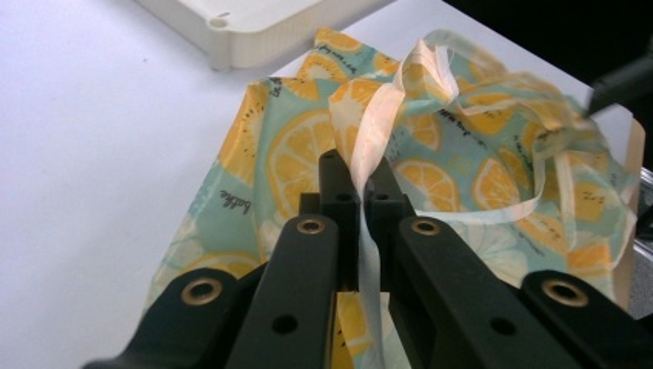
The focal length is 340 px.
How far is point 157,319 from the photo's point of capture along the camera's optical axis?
0.179 feet

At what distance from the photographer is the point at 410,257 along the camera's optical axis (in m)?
0.070

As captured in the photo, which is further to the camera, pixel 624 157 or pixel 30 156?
pixel 624 157

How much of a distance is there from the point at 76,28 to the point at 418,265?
31.8 centimetres

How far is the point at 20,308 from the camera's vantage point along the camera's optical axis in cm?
15.4

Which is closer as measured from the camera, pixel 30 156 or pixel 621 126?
pixel 30 156

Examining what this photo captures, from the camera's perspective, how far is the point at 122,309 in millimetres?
163

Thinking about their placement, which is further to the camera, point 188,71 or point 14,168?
point 188,71

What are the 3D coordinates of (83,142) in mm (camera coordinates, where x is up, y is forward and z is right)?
(27, 207, -152)

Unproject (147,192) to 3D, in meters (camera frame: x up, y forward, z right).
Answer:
(-0.005, 0.199, -0.107)

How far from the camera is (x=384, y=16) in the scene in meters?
0.377

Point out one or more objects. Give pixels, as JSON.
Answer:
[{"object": "ribbon strap", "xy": [378, 125]}]

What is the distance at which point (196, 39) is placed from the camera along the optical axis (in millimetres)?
266

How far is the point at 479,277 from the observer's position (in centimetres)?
6.1

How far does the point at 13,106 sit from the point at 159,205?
0.117m

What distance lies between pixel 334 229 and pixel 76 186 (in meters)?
0.185

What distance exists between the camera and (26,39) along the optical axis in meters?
0.241
